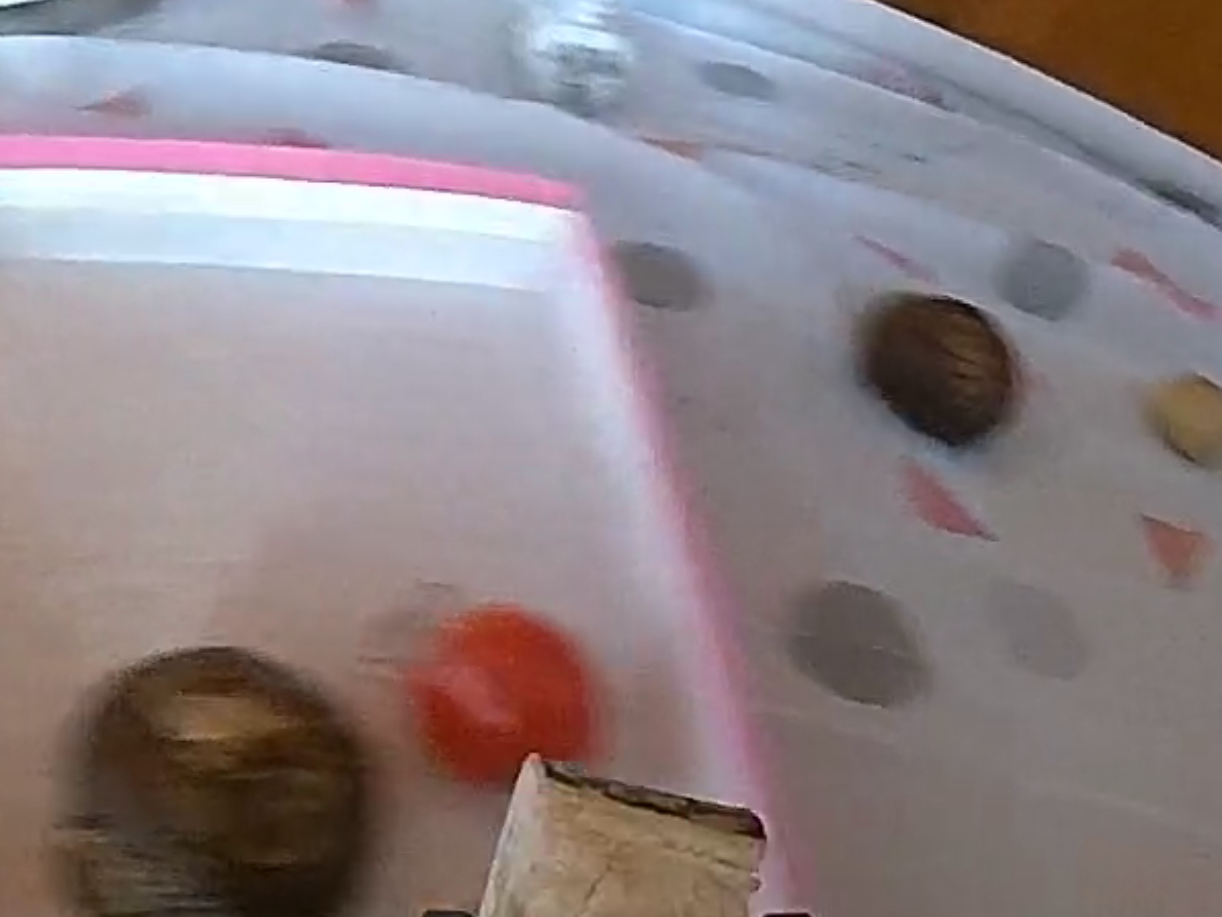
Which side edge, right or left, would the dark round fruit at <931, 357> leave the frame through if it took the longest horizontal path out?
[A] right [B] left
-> B
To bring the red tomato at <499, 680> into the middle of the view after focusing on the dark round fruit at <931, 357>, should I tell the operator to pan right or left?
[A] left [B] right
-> A
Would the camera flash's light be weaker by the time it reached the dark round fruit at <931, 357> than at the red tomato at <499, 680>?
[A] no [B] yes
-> B
